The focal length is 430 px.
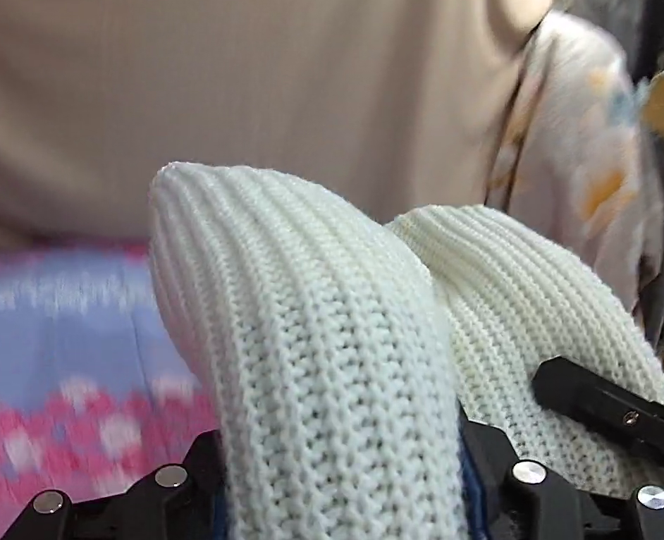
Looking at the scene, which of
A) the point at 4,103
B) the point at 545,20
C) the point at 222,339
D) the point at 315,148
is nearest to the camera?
the point at 222,339

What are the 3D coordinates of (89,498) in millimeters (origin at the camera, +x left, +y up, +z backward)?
(187, -171, -257)

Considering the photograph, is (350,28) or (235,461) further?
(350,28)

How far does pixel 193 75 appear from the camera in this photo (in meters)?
0.441

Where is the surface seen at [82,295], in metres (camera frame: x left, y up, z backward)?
(0.285, -0.027, -0.434)

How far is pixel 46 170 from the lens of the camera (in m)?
0.409

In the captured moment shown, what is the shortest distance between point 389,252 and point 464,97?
64.0cm

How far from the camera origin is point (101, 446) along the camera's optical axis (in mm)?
301

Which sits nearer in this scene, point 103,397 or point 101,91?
point 103,397

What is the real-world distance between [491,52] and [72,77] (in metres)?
0.647

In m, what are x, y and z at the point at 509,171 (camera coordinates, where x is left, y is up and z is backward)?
(-0.317, 0.178, -0.716)

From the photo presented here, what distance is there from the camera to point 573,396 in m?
0.123

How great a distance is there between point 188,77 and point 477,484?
19.23 inches

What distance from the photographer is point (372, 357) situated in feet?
0.295

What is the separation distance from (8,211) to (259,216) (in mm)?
504

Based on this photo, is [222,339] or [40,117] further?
[40,117]

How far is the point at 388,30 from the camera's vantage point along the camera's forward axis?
0.528m

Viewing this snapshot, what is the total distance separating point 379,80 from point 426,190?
20.3 centimetres

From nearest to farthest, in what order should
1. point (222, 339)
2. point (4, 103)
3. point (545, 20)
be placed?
point (222, 339)
point (4, 103)
point (545, 20)

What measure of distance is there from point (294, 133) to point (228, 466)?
0.521 metres

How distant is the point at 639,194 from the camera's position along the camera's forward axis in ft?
1.982

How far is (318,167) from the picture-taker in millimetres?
599

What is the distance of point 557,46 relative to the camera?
631mm
